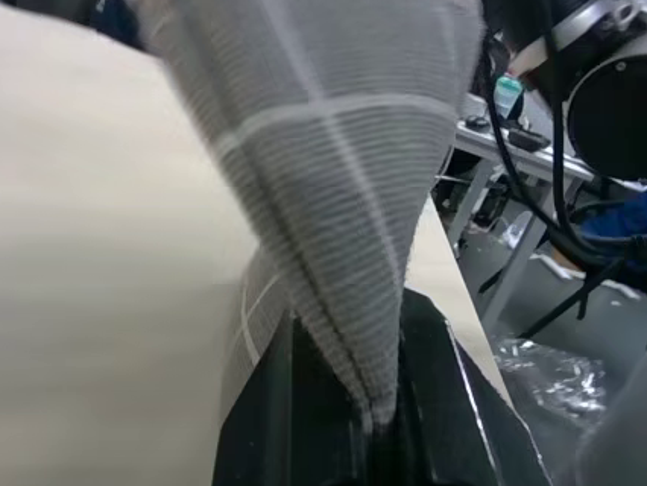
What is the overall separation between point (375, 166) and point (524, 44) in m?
0.28

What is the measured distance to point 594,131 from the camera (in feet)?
1.05

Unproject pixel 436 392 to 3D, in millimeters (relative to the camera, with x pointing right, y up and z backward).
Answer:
(12, -16, -62)

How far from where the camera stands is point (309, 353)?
6.7cm

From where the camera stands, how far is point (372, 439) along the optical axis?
2.40 inches

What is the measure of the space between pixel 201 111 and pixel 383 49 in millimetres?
22

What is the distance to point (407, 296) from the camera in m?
0.08

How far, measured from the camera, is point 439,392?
0.205 feet

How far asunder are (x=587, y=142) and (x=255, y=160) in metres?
0.30

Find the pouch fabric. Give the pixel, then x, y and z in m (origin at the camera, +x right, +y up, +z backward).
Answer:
(340, 122), at (0.002, 0.013, -0.065)

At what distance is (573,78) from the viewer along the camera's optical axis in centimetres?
31.3

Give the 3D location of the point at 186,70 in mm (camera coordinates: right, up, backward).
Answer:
(-15, 19, -67)

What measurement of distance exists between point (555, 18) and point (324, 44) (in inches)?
10.77

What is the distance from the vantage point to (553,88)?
12.33 inches

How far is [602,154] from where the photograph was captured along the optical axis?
1.057ft
